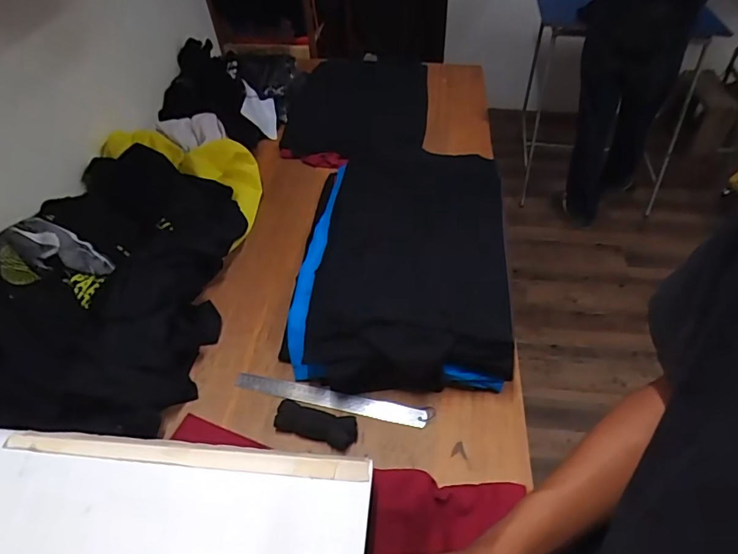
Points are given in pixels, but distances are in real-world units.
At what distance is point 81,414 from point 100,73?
3.461 ft

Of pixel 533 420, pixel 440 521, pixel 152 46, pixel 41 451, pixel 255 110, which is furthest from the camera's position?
pixel 533 420

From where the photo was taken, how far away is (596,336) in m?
1.82

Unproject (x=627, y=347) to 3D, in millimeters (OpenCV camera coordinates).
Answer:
(1008, 276, 1792)

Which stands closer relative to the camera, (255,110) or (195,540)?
(195,540)

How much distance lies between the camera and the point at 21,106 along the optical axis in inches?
52.22

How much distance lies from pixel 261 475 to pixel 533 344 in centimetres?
143.7

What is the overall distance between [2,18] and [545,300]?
1.94m

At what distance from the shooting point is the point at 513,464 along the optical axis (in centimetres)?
71.6

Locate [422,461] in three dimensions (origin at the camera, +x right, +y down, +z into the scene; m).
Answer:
(0.084, 0.283, 0.733)

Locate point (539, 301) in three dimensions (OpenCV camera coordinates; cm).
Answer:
(69.3, 10.1, 188.5)

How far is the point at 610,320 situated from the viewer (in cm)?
186.7

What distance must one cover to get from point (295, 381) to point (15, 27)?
1.29 meters

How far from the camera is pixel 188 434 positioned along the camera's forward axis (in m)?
0.77

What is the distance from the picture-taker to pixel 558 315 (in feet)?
6.10

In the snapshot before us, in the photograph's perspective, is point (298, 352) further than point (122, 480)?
Yes

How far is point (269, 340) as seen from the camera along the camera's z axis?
2.918 ft

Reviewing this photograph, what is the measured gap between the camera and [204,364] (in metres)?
0.87

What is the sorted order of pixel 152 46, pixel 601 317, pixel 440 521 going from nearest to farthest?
pixel 440 521 → pixel 152 46 → pixel 601 317

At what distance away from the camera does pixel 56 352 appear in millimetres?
760

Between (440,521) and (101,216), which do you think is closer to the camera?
(440,521)

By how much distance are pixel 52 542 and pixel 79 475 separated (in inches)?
2.64

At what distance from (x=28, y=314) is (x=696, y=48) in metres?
2.59
